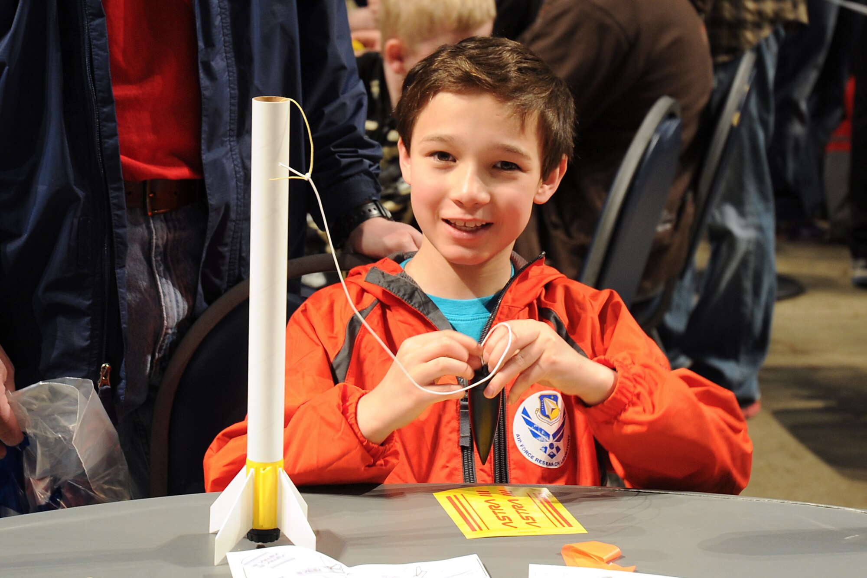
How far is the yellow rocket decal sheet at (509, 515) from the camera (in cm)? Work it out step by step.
Edges: (433, 494), (586, 532)
Physical size ~ 11.4 cm
Size in the image = sqrt((586 - 433)**2 + (532 - 494)**2) = 158 px
Focal length ~ 1740 px
Depth = focal length * physical size / size in the image = 1740 * 11.4 / 158 = 125.5 cm
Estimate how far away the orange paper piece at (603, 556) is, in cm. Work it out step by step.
Edges: (563, 558), (635, 565)
Physical size ~ 5.0 cm
Size in the image = sqrt((635 - 563)**2 + (565 - 558)**2) = 72 px
Depth = focal length * physical size / size in the image = 1740 * 5.0 / 72 = 120.8 cm
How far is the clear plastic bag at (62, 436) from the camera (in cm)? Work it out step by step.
Edges: (58, 378), (83, 505)
Physical size ~ 11.0 cm
Size in the image = sqrt((83 - 58)**2 + (505 - 378)**2) = 129 px
Depth = focal length * physical size / size in the image = 1740 * 11.0 / 129 = 148.4 cm
